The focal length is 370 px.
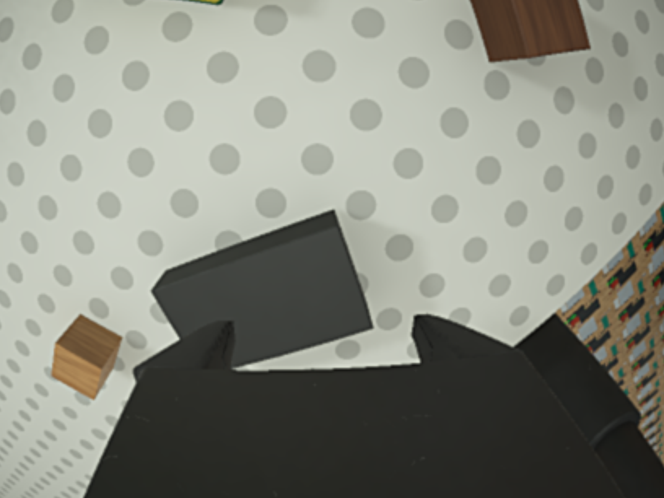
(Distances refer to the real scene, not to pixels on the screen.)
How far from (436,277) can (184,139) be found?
16.9 cm

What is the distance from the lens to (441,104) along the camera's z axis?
0.613ft

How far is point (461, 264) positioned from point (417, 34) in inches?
5.38

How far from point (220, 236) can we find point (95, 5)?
15.8 cm

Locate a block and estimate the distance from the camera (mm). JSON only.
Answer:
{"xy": [528, 13], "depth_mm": 131}

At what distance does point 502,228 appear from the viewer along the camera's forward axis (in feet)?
0.713

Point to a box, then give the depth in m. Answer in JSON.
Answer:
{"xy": [270, 290], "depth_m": 0.192}

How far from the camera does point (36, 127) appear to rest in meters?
0.170

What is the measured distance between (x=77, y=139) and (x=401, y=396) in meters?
0.216

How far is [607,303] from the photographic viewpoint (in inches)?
42.63

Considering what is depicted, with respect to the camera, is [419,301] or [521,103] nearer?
[521,103]

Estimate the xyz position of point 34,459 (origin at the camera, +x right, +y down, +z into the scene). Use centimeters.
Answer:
(-35.7, 26.0, 30.1)

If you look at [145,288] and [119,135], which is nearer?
[119,135]

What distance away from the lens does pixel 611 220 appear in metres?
0.220

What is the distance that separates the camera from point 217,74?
17.3 centimetres

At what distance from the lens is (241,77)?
0.175 m

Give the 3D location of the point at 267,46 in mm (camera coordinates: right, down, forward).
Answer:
(-31, -103, 169)

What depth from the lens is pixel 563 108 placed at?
0.620 feet
